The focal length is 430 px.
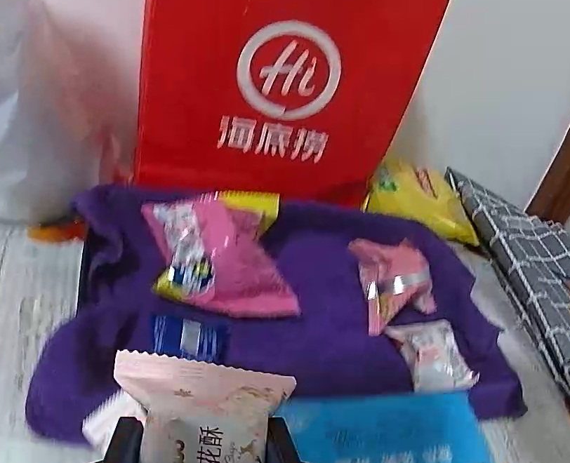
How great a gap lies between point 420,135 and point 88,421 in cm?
52.8

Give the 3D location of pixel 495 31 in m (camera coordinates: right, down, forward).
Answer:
(0.294, -0.282, 0.492)

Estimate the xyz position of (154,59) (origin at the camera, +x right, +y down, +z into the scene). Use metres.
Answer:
(-0.091, -0.134, 0.300)

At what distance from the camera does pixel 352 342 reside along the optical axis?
1.074ft

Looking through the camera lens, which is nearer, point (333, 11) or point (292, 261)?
point (333, 11)

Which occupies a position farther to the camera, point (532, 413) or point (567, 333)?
point (567, 333)

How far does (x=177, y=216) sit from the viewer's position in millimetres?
301

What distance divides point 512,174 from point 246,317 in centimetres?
57.0

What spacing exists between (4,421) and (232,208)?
0.209m

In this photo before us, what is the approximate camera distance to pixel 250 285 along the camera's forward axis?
0.300 meters

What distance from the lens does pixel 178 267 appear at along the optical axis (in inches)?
11.58

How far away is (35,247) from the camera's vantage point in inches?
12.12

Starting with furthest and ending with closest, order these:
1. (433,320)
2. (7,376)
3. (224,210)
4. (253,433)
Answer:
(433,320) > (224,210) > (7,376) > (253,433)

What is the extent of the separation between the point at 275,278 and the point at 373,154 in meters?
0.168

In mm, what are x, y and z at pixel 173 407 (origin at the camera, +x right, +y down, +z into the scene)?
(-27, 43, 97)

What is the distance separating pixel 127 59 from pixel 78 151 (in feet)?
0.449

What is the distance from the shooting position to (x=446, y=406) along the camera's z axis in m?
0.233

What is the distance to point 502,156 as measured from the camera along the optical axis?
0.630m

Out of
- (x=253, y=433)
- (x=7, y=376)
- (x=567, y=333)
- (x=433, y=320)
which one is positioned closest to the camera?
(x=253, y=433)

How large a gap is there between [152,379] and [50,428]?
5.38 inches

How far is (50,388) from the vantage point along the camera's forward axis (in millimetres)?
193

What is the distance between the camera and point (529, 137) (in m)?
0.620
